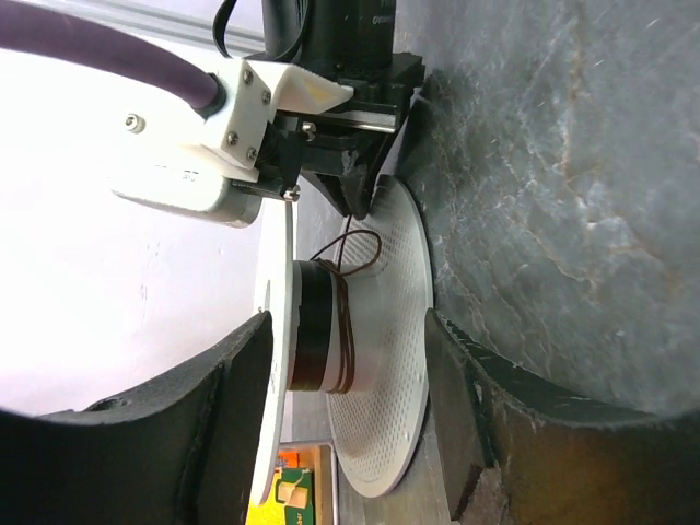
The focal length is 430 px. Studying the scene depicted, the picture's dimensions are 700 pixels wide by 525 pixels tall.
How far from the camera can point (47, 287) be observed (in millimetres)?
503

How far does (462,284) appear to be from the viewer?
6.97 inches

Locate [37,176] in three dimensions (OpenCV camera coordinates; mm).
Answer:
(-406, -110, 539)

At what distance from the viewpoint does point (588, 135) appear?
0.392 feet

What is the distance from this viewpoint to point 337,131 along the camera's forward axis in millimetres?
171

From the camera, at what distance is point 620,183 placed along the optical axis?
0.109 metres

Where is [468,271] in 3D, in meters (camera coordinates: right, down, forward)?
(0.045, 0.003, 0.173)

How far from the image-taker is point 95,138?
57.7 centimetres

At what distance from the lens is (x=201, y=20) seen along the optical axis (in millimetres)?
652

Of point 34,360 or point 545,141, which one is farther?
point 34,360

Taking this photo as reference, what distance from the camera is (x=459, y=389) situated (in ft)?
0.319

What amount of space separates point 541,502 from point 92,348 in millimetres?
553

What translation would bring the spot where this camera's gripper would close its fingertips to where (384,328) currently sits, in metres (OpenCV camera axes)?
(0.019, 0.019, 0.106)

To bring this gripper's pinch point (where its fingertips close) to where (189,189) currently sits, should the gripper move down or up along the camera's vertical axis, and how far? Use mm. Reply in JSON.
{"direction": "up", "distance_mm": 41}

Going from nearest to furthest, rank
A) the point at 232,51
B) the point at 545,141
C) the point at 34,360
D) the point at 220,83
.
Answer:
the point at 220,83
the point at 545,141
the point at 34,360
the point at 232,51

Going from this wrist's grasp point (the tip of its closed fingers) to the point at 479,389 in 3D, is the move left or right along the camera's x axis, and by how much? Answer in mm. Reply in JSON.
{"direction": "right", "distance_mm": 27}

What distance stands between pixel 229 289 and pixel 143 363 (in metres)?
0.134

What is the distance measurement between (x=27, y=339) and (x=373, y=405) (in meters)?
0.441

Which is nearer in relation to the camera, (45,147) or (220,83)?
(220,83)

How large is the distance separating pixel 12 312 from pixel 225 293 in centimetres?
23.5

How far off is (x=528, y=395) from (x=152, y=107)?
0.120 m

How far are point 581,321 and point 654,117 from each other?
5.4 cm

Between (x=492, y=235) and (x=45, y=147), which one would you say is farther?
(x=45, y=147)

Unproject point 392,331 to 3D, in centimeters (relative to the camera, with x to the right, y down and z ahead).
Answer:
(2.0, 3.9, 24.4)

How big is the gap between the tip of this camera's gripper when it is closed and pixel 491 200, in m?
0.070

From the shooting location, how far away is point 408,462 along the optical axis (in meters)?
0.208

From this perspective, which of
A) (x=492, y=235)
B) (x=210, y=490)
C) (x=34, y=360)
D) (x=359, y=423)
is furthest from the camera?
(x=34, y=360)
